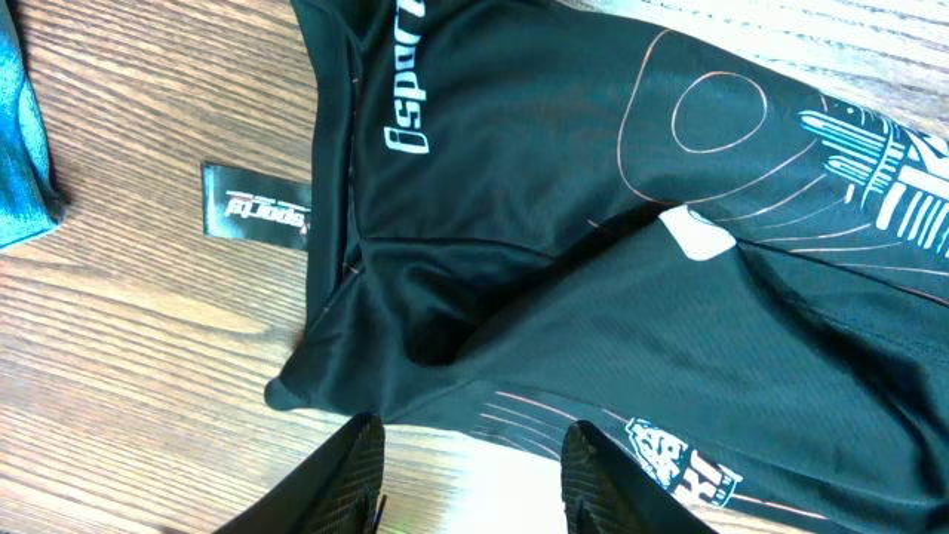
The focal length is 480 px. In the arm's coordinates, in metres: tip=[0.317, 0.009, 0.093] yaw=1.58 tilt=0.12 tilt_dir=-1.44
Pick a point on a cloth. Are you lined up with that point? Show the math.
Cloth: at (31, 206)
Going straight down, the gripper lands at: (505, 246)
Gap right in the image ≈ -0.179 m
Gap up in the image ≈ 0.010 m
Image right, in the arm's axes = (cos(yaw), sin(yaw)) = (cos(1.58), sin(1.58)) = (-0.009, 1.000)
Image up, in the arm's axes = (-sin(yaw), cos(yaw)) = (-1.000, -0.009)
Move = gap right * image right + gap up * image up = -0.179 * (-0.009, 1.000) + 0.010 * (-1.000, -0.009) = (-0.008, -0.179) m
Goal = tip + move = (0.317, 0.009) + (-0.008, -0.179) = (0.309, -0.170) m
Distance to move = sqrt((-0.008)^2 + (-0.179)^2) = 0.179 m
Lined up (within 0.02 m)? 0.179 >= 0.02, so no
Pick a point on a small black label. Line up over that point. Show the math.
Small black label: at (255, 202)
Going straight down, the gripper lands at: (505, 246)
Gap right in the image ≈ -0.100 m
Gap up in the image ≈ 0.009 m
Image right, in the arm's axes = (cos(yaw), sin(yaw)) = (cos(1.58), sin(1.58)) = (-0.009, 1.000)
Image up, in the arm's axes = (-sin(yaw), cos(yaw)) = (-1.000, -0.009)
Move = gap right * image right + gap up * image up = -0.100 * (-0.009, 1.000) + 0.009 * (-1.000, -0.009) = (-0.008, -0.100) m
Goal = tip + move = (0.317, 0.009) + (-0.008, -0.100) = (0.309, -0.091) m
Distance to move = sqrt((-0.008)^2 + (-0.100)^2) = 0.100 m
Already lined up (within 0.02 m)? 0.100 >= 0.02, so no
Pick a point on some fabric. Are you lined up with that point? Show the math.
Fabric: at (722, 325)
Going straight down, the gripper lands at: (505, 246)
Gap right in the image ≈ 0.080 m
Gap up in the image ≈ -0.023 m
Image right, in the arm's axes = (cos(yaw), sin(yaw)) = (cos(1.58), sin(1.58)) = (-0.009, 1.000)
Image up, in the arm's axes = (-sin(yaw), cos(yaw)) = (-1.000, -0.009)
Move = gap right * image right + gap up * image up = 0.080 * (-0.009, 1.000) + (-0.023) * (-1.000, -0.009) = (0.022, 0.080) m
Goal = tip + move = (0.317, 0.009) + (0.022, 0.080) = (0.339, 0.089) m
Distance to move = sqrt(0.022^2 + 0.080^2) = 0.083 m
Lined up (within 0.02 m)? 0.083 >= 0.02, so no
